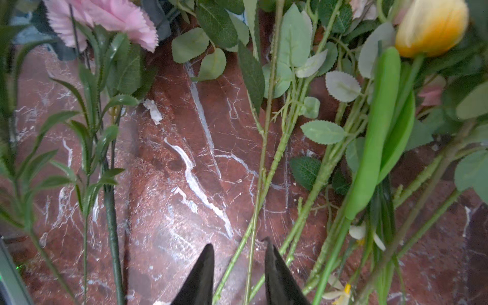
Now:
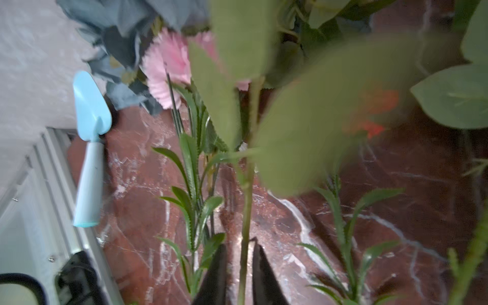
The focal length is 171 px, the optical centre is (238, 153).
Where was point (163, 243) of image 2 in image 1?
[62, 189]
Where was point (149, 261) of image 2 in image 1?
[45, 208]
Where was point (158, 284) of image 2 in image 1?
[53, 228]
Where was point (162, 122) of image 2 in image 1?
[70, 74]
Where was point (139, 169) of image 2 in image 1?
[39, 118]
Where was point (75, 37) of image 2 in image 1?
out of view
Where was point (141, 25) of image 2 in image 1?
out of view
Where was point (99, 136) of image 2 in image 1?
out of view
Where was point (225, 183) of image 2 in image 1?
[129, 133]
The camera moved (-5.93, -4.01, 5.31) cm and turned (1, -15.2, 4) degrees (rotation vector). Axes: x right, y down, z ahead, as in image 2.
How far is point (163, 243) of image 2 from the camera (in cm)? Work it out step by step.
Match in image 1: (62, 189)
Lens distortion: small, but non-square pixels can throw off triangulation
Depth ≈ 19.8 cm
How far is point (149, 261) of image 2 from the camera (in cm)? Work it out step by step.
Match in image 1: (45, 208)
Lens distortion: small, but non-square pixels can throw off triangulation
Depth ≈ 20.3 cm
